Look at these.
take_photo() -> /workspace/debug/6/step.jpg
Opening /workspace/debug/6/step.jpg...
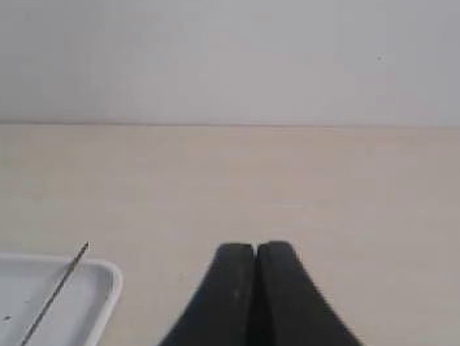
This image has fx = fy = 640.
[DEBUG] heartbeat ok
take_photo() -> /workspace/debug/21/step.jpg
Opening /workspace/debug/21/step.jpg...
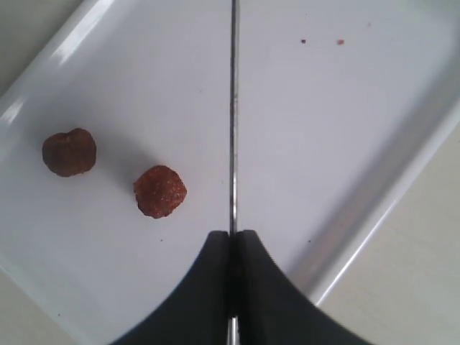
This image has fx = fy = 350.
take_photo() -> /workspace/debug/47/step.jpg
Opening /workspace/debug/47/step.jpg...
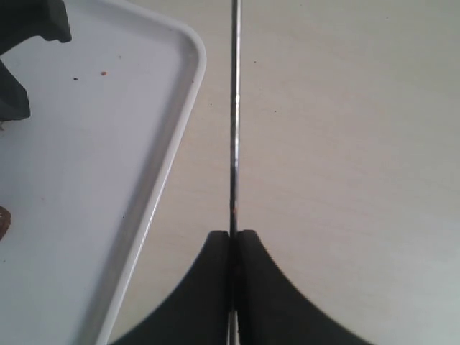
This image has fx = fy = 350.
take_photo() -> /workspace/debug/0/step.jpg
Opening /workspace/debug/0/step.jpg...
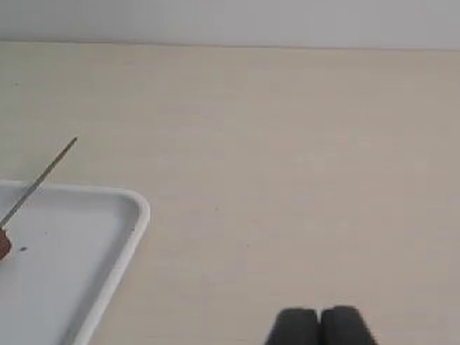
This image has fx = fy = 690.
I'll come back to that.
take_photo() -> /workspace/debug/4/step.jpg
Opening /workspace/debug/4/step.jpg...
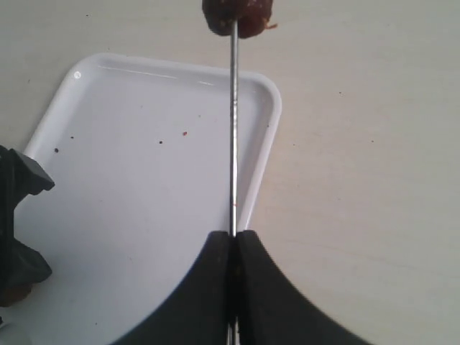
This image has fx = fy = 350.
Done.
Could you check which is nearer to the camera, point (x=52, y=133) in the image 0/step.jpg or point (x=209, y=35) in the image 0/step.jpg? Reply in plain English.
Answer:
Comparing point (x=52, y=133) in the image 0/step.jpg and point (x=209, y=35) in the image 0/step.jpg, the smaller distance from the camera belongs to point (x=52, y=133) in the image 0/step.jpg.
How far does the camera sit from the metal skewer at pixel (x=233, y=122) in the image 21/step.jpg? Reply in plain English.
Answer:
Along the camera's viewing axis, the metal skewer at pixel (x=233, y=122) in the image 21/step.jpg is 0.187 m out.
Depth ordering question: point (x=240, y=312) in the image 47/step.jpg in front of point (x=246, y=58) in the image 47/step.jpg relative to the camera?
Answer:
Yep
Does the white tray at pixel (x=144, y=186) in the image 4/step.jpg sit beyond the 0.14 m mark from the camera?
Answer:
Yep
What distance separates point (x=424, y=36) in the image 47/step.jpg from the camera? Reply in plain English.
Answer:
The z-distance from the camera to point (x=424, y=36) in the image 47/step.jpg is 0.312 m.
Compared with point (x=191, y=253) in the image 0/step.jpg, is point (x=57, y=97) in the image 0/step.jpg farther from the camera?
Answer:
Yep
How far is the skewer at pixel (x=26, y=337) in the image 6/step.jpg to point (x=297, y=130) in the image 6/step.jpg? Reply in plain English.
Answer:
Measured point to point, the skewer at pixel (x=26, y=337) in the image 6/step.jpg and point (x=297, y=130) in the image 6/step.jpg are 0.362 m apart.
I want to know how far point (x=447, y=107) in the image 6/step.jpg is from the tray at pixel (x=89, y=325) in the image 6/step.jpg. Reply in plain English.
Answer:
Going straight from point (x=447, y=107) in the image 6/step.jpg to the tray at pixel (x=89, y=325) in the image 6/step.jpg covers 0.433 m.
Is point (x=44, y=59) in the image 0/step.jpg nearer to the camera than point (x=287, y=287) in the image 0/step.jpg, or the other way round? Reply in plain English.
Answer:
In the depth comparison of point (x=287, y=287) in the image 0/step.jpg and point (x=44, y=59) in the image 0/step.jpg, the closer one is point (x=287, y=287) in the image 0/step.jpg.
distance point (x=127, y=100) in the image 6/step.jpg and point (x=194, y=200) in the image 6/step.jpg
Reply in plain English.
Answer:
The distance separating point (x=127, y=100) in the image 6/step.jpg and point (x=194, y=200) in the image 6/step.jpg is roughly 0.185 m.
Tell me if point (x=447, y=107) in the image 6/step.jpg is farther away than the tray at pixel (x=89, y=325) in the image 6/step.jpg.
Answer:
Yep
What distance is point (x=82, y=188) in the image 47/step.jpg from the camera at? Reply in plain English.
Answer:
Point (x=82, y=188) in the image 47/step.jpg appears at a camera distance of 0.242 m.
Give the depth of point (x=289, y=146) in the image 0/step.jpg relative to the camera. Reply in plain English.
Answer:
Point (x=289, y=146) in the image 0/step.jpg has a depth from the camera of 0.516 m.
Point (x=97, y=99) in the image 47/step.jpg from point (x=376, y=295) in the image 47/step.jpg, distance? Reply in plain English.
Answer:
Taking depth into account, point (x=97, y=99) in the image 47/step.jpg and point (x=376, y=295) in the image 47/step.jpg are 0.245 m apart.
